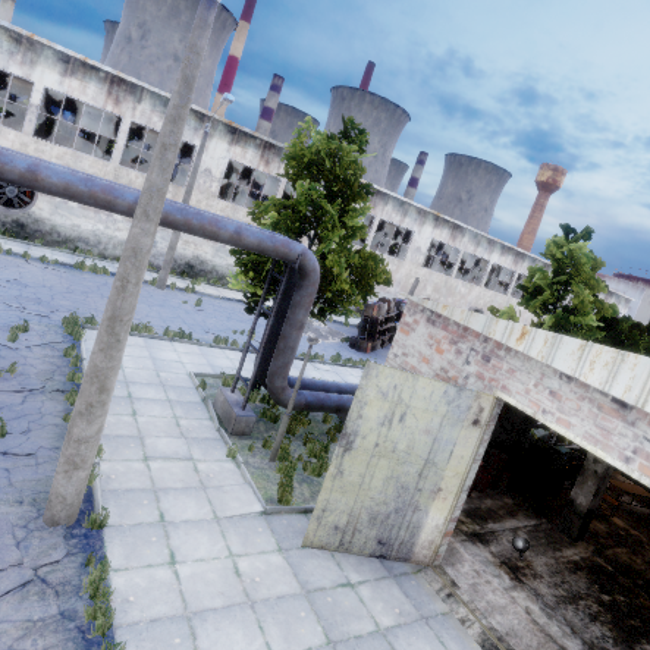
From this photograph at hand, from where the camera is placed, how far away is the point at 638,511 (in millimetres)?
16532

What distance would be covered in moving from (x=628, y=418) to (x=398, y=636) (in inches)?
205

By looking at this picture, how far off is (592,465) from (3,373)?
50.1 ft

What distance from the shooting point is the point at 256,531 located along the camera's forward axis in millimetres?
9552

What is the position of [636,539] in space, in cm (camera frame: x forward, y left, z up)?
(1426, -962, -657)

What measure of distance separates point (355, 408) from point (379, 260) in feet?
22.3

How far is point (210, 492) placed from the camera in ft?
33.7

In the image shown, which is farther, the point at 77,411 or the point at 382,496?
the point at 382,496

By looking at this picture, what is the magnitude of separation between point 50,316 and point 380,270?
1151 cm

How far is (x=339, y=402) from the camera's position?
1437 cm

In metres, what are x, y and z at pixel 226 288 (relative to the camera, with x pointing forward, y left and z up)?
(31.32, 6.34, 2.50)

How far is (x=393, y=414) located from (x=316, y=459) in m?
4.79

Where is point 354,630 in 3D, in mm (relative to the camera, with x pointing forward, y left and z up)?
(7991, -515, -4938)

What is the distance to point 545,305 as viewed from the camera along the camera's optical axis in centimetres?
2177

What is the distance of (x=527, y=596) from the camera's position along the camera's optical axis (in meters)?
10.00

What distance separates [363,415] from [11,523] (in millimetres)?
5877

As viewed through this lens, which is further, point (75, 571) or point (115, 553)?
point (115, 553)

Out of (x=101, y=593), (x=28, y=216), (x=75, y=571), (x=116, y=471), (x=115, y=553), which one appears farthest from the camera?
(x=28, y=216)

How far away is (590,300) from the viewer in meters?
20.9

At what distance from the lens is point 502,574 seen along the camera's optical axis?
1047cm

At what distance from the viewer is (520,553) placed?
1132 cm

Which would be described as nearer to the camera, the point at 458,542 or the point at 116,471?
the point at 116,471

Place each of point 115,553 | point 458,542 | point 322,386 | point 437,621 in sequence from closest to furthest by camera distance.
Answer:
point 115,553, point 437,621, point 458,542, point 322,386
